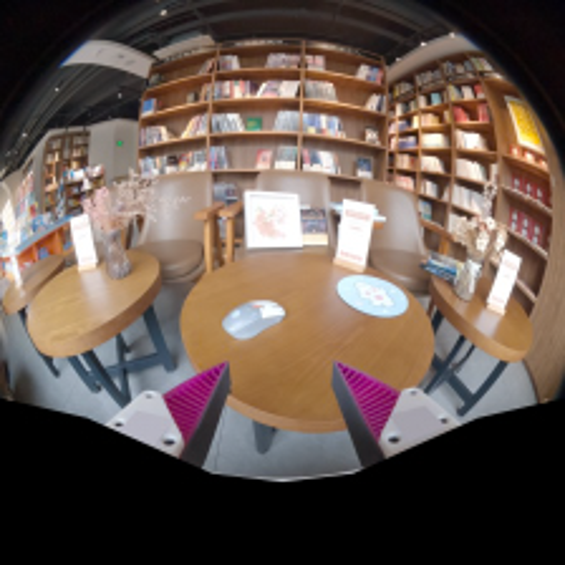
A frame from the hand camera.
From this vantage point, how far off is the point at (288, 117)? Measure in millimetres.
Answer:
Approximately 1611 mm.
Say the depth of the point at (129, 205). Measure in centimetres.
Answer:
Maybe 45.6 cm.
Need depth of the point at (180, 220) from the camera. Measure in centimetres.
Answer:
The camera is 118.1 cm from the point at (180, 220).
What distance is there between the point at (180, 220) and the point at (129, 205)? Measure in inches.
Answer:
Straight line: 30.3 in.
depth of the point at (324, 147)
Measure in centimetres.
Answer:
The camera is 195.3 cm from the point at (324, 147).
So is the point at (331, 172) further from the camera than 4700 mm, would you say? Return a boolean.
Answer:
False
